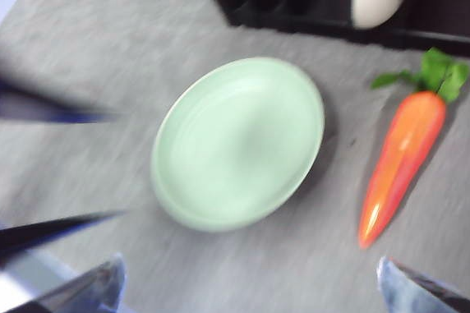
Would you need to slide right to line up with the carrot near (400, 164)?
yes
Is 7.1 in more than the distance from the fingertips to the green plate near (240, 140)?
no
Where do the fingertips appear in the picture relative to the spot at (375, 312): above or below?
above
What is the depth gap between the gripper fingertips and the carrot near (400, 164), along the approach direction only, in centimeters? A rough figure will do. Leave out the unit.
19
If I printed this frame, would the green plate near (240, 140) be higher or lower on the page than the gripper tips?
higher
